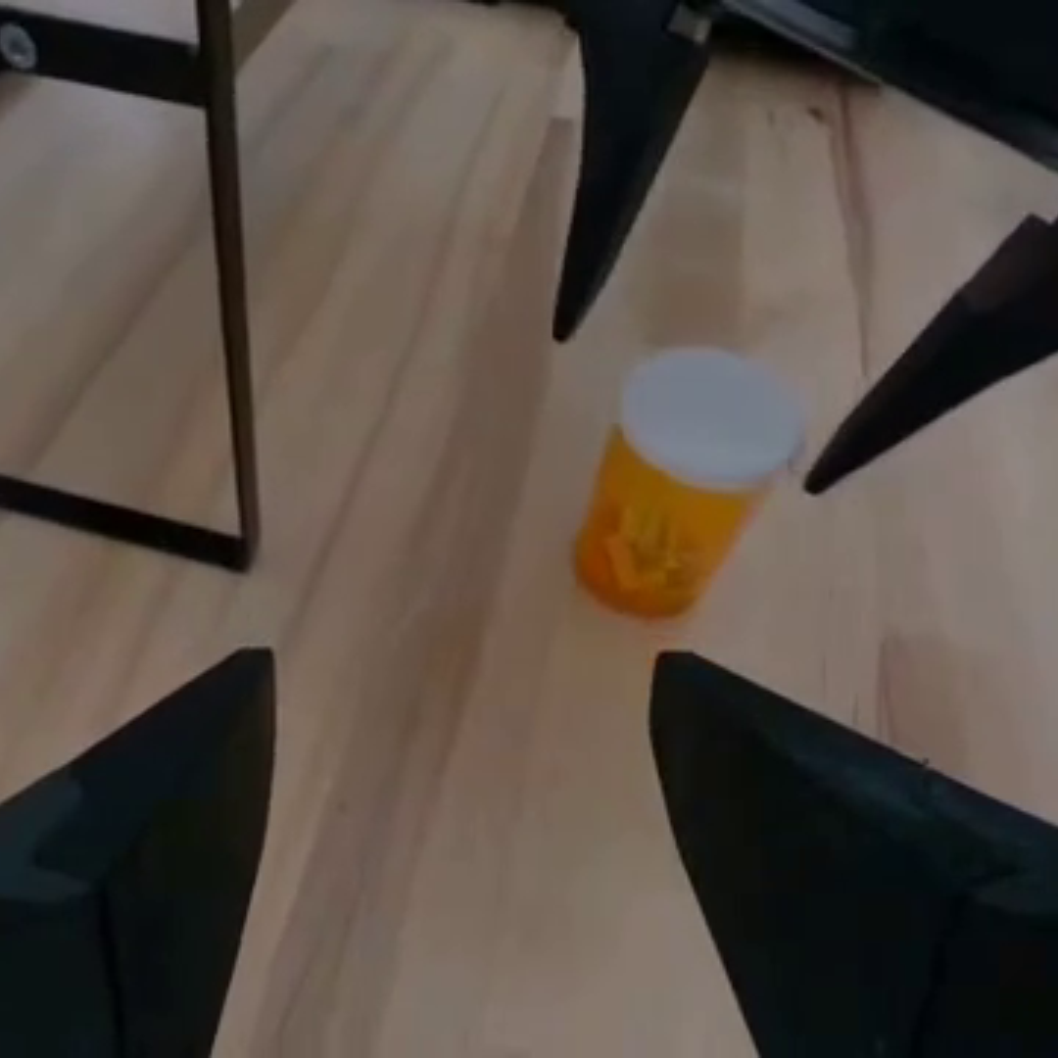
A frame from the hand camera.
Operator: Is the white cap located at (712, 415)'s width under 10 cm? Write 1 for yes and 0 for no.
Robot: 1
